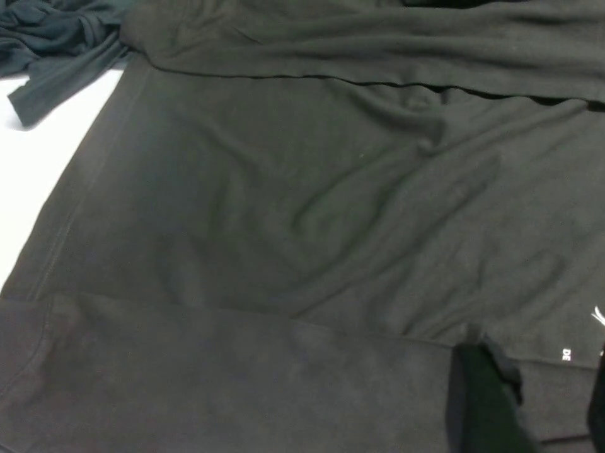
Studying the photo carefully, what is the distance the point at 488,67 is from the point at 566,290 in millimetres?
212

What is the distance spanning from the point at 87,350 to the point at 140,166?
0.165 meters

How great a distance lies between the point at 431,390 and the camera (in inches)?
14.01

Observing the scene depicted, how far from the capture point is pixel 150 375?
39.1 cm

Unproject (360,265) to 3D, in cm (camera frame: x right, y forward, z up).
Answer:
(4.2, 41.1, -2.8)

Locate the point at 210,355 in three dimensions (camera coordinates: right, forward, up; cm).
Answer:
(-6.3, 39.2, -8.9)

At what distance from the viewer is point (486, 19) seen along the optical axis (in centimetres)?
50.4

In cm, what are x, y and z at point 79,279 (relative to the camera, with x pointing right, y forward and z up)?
(-17.0, 44.1, -4.1)

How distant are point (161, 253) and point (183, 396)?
115 mm

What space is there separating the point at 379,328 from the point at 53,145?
338 millimetres

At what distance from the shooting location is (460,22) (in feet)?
1.669

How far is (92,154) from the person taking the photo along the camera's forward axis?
50.9 cm

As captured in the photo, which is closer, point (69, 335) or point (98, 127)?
point (69, 335)

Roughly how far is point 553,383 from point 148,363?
26.3 cm

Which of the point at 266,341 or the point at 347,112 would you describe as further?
the point at 347,112

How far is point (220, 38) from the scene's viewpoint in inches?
22.40

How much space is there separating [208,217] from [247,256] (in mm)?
51

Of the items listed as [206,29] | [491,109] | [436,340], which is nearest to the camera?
[436,340]

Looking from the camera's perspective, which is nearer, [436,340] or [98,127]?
[436,340]

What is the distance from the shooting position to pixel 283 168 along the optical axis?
47.3 cm

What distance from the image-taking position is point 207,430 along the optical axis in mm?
366

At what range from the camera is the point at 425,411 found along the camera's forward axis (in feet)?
1.147

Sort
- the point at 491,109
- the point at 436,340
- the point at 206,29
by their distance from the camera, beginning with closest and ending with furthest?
the point at 436,340 → the point at 491,109 → the point at 206,29
